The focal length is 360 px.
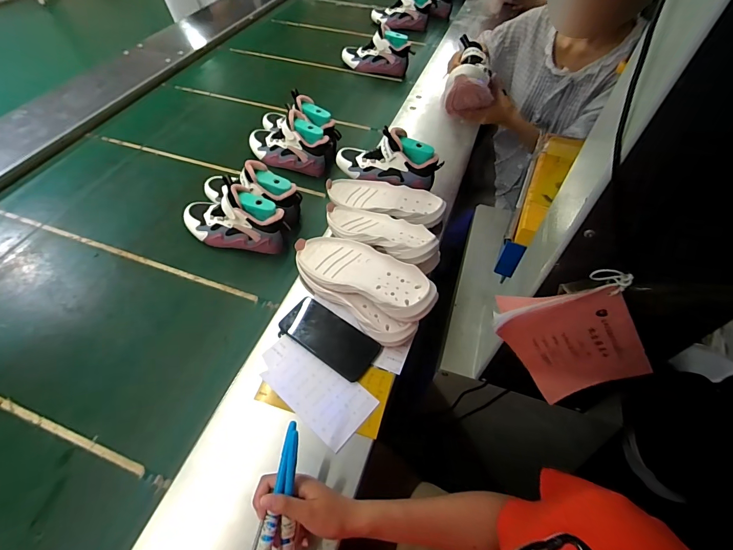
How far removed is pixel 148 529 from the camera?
0.454 metres

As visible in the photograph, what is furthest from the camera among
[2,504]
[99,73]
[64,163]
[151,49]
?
[151,49]

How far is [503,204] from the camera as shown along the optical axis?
1031 mm

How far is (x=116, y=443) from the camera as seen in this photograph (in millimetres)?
536

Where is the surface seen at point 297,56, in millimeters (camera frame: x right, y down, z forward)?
(-252, -795, 1321)

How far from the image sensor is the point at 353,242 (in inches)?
26.29

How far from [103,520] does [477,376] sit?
57.4 cm

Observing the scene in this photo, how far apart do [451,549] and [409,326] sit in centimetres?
29.1

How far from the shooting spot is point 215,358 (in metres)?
0.607

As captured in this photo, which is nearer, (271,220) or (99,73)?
(271,220)

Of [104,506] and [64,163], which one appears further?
[64,163]

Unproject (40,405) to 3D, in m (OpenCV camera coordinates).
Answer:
(-0.511, 0.204, 0.569)

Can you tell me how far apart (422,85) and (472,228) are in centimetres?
55.6

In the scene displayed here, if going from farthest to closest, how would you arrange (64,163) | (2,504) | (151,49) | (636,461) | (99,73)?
(151,49), (99,73), (64,163), (636,461), (2,504)

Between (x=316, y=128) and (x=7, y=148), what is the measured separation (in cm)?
80.2

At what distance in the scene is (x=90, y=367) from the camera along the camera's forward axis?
0.605 m

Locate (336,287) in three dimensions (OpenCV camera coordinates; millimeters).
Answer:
(-51, 20, 618)

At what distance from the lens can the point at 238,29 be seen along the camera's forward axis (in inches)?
54.51

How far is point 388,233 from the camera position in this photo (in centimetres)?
68.6

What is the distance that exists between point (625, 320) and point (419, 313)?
263mm

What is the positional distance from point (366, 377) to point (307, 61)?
1.174m

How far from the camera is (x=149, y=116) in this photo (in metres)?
1.047

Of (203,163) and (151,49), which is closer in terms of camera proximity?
(203,163)
